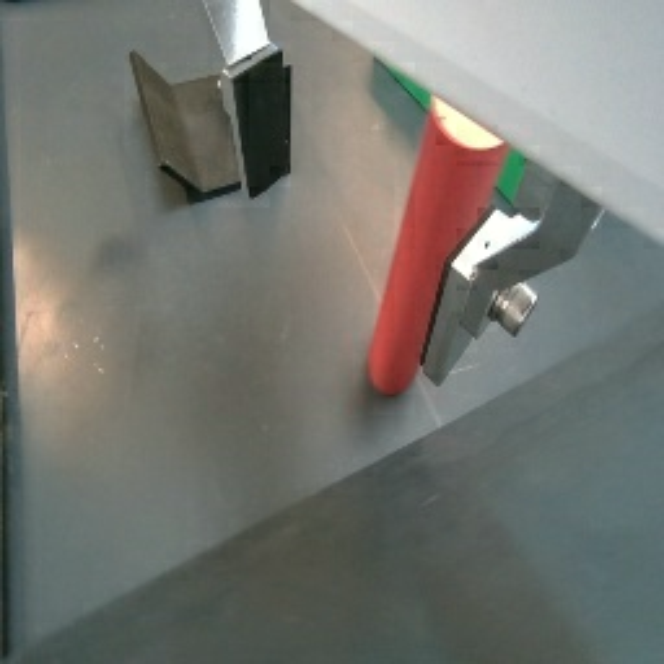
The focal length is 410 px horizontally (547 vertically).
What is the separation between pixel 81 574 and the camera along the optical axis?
21.3 cm

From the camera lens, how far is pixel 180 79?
1.318 ft

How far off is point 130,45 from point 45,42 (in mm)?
83

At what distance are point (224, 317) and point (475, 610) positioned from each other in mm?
210

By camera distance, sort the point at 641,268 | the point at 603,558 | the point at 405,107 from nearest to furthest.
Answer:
the point at 603,558
the point at 641,268
the point at 405,107

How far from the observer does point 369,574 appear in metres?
0.169

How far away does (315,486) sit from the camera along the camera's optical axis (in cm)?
24.3

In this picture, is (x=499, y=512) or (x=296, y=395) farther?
(x=296, y=395)

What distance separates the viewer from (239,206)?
0.335 metres

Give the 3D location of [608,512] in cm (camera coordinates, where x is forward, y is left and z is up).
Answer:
(15.8, -11.2, -5.3)

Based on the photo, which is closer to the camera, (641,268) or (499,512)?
(499,512)

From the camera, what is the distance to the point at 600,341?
1.001ft

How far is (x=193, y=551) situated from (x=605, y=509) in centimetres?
19.9

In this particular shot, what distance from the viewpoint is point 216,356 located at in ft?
0.901

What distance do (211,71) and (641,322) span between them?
1.383ft

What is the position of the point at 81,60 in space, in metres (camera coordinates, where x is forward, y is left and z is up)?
(0.402, 0.243, 0.204)

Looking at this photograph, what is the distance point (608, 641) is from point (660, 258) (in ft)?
1.098

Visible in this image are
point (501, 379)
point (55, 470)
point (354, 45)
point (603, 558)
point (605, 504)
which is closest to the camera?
point (603, 558)

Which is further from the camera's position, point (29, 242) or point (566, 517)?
point (29, 242)

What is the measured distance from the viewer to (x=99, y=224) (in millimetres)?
315

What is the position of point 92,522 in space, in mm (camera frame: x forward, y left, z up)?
(224, 130, -80)

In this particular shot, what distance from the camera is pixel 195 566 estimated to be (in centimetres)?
21.2

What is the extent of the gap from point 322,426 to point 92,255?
0.654 ft
